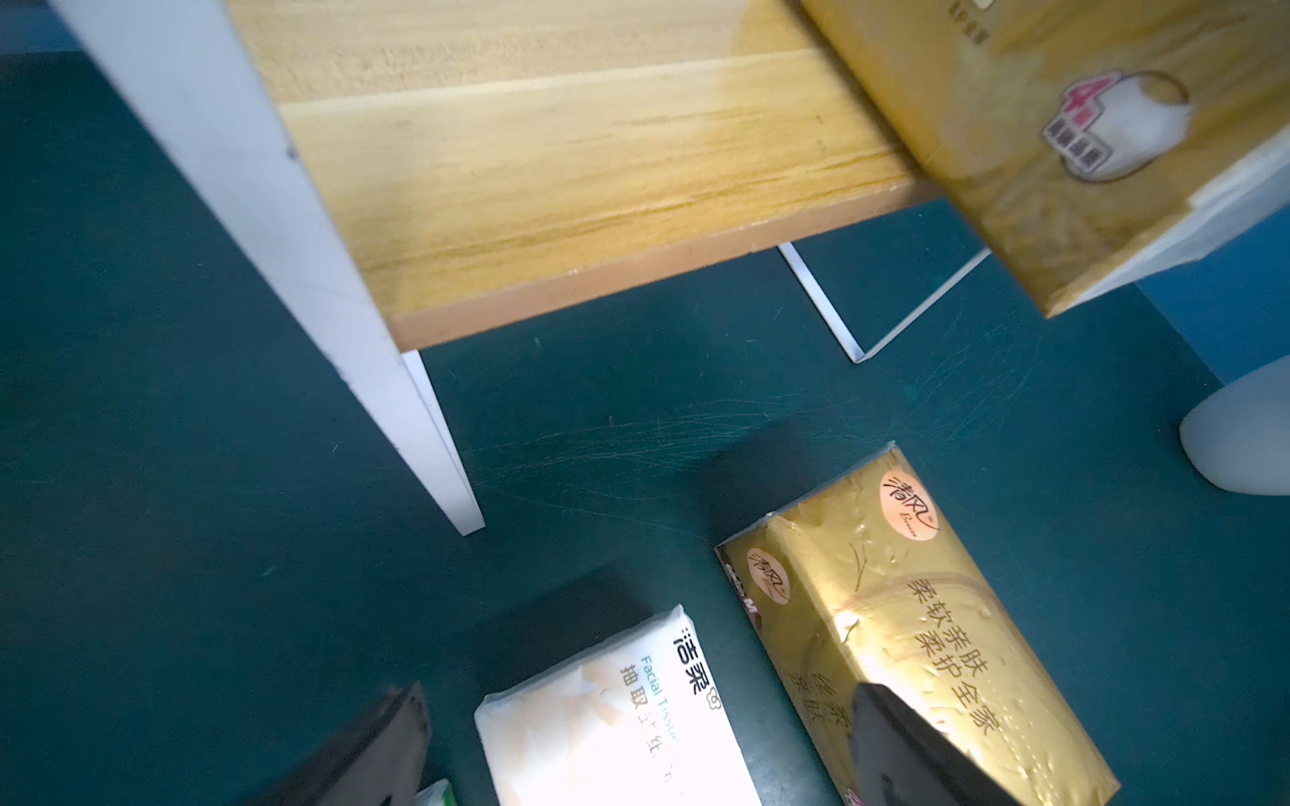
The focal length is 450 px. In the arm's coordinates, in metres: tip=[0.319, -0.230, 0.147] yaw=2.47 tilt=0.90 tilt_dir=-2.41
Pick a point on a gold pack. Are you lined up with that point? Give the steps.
Gold pack: at (1012, 140)
Where the gripper would land, going straight down: (593, 658)
Offset right in the image ~ 0.082 m
Offset up in the image ~ 0.111 m
Image right, in the arm's axes = (cos(yaw), sin(yaw)) = (cos(2.47), sin(2.47)) = (-0.783, 0.622)
Image up, in the arm's axes = (-sin(yaw), cos(yaw)) = (-0.622, -0.783)
Move = offset right * image right + offset up * image up = 0.082 * (-0.783, 0.622) + 0.111 * (-0.622, -0.783) = (-0.133, -0.036) m
Goal = tip + move = (0.319, -0.230) + (-0.133, -0.036) = (0.186, -0.266) m
Length of the move = sqrt((-0.133)**2 + (-0.036)**2) = 0.138 m
Lined up (within 0.02 m)? 0.138 >= 0.02, so no
